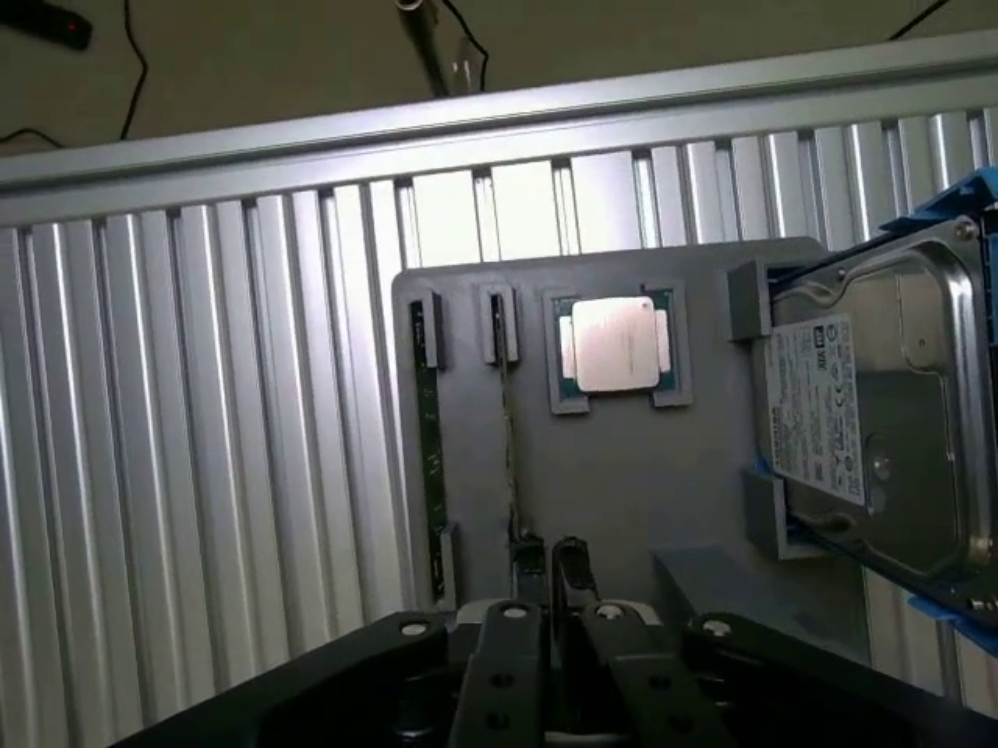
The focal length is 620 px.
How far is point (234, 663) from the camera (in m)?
0.308
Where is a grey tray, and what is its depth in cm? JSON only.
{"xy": [624, 497], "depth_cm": 29.2}
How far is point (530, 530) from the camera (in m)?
0.294
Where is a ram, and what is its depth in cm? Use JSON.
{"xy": [431, 454], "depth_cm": 28.2}
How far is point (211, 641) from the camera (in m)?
0.308
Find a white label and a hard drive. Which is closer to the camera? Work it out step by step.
White label: pixel (814, 410), depth ≈ 22.1 cm
Hard drive: pixel (906, 423), depth ≈ 16.7 cm
Comparison: 16.7 < 22.1
Answer: hard drive
